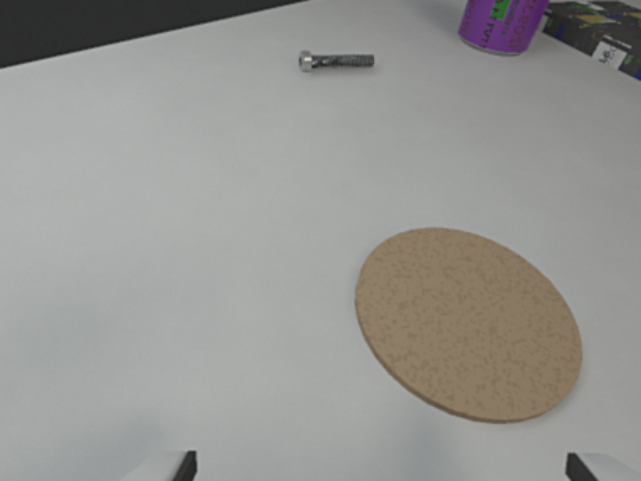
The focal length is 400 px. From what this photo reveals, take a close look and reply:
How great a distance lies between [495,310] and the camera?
16.8 centimetres

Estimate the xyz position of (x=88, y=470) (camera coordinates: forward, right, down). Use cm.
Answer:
(11.9, -6.7, 6.6)

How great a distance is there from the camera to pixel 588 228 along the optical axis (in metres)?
0.220

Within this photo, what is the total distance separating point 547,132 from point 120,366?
308 millimetres

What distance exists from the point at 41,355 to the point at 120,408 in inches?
1.41

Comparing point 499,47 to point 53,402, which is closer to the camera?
point 53,402

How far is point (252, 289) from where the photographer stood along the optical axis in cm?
16.9

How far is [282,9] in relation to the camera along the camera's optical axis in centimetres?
42.4

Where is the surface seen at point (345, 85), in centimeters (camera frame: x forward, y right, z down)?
(31.4, 2.0, -12.0)

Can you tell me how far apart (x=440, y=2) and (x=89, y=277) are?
531mm

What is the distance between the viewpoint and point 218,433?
0.129 metres

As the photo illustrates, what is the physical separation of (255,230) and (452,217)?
10.4cm

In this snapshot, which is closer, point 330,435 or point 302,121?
point 330,435

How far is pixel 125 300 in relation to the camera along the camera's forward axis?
6.29 inches

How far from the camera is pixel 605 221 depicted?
22.6 cm

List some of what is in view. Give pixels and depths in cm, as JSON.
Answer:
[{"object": "bolt", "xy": [334, 60], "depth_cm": 32.0}, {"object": "coaster", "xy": [467, 325], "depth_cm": 16.2}]

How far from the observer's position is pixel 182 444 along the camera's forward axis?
0.413 feet

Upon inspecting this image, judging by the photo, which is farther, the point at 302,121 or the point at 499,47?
the point at 499,47
